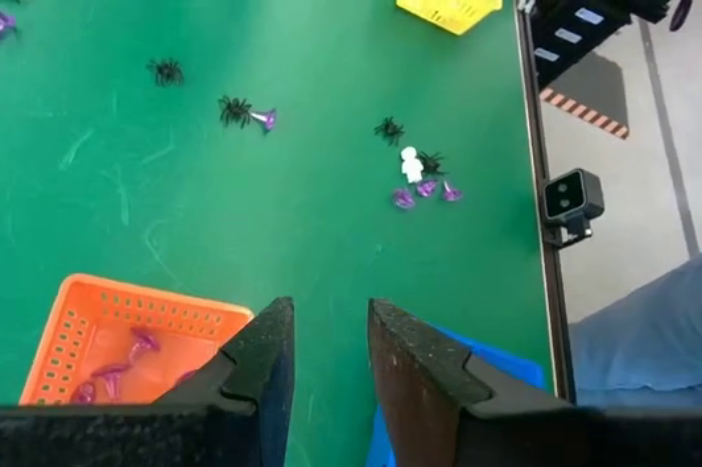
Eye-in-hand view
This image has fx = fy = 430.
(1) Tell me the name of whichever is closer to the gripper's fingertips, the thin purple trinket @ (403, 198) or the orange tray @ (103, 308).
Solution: The orange tray
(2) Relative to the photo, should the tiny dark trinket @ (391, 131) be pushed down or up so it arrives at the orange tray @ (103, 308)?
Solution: Down
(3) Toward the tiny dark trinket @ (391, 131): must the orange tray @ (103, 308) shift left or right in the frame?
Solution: Right
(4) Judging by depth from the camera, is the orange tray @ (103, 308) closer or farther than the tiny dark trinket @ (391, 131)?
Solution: Closer
